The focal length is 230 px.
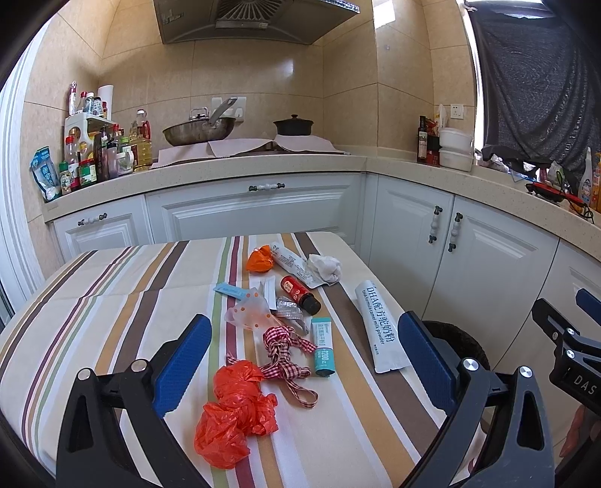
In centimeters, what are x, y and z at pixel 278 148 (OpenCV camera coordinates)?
(-8.7, -35.7, 73.2)

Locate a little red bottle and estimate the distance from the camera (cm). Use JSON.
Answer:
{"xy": [301, 295], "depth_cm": 29.1}

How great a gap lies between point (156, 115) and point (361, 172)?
3.440 feet

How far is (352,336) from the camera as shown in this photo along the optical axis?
0.250 m

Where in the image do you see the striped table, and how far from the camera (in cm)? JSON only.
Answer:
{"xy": [113, 300], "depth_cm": 27.7}

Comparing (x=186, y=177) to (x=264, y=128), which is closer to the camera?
(x=186, y=177)

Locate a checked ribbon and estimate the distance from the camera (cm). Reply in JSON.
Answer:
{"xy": [287, 353], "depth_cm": 21.0}

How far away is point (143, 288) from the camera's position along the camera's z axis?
0.320 meters

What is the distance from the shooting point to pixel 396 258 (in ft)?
2.673

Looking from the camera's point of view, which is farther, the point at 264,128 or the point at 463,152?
the point at 264,128

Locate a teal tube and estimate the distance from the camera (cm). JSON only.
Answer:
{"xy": [323, 347], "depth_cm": 22.4}

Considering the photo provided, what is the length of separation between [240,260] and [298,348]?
9.26 inches

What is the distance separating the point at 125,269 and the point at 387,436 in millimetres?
515

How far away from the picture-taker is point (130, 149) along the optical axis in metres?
0.606

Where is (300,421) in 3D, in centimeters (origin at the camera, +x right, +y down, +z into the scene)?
(-0.3, 14.2, 15.5)

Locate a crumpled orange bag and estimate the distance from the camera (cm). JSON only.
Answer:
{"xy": [235, 409], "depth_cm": 12.9}

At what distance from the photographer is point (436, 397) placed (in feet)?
0.213

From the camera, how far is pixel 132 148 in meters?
0.662

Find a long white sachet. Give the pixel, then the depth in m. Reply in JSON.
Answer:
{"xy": [379, 327], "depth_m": 0.238}

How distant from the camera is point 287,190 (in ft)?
2.474

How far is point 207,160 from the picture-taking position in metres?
0.620

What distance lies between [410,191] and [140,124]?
1102mm

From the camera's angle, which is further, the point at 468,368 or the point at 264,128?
the point at 264,128
